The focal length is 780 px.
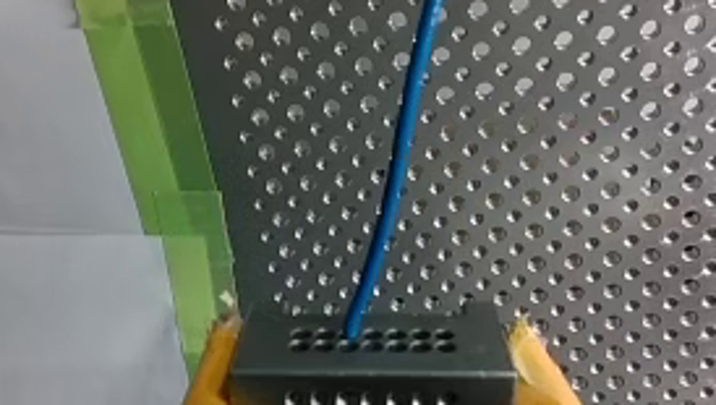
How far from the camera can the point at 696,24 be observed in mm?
383

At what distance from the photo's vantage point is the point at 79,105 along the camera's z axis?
0.437 metres

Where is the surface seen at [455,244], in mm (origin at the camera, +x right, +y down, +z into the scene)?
(55, 23, 438)

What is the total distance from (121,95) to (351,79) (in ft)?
0.414

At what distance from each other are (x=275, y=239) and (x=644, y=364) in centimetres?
22.4

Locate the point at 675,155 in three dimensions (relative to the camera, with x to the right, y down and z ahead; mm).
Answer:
(162, -24, 404)

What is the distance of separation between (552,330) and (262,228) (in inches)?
6.97

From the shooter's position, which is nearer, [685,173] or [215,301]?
[685,173]

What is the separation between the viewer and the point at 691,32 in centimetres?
38.2

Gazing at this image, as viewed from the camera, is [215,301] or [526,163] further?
[215,301]

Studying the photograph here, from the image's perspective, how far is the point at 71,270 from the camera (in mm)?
479

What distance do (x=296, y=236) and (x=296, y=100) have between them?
8.0 centimetres

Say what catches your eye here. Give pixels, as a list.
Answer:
- blue cable (398, 150)
- connector (374, 364)

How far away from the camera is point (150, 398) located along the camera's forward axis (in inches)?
20.09

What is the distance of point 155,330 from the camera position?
48.7 cm

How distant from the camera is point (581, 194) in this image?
1.370 ft

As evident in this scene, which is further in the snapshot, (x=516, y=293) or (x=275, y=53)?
(x=516, y=293)

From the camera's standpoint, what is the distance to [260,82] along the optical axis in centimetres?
42.0
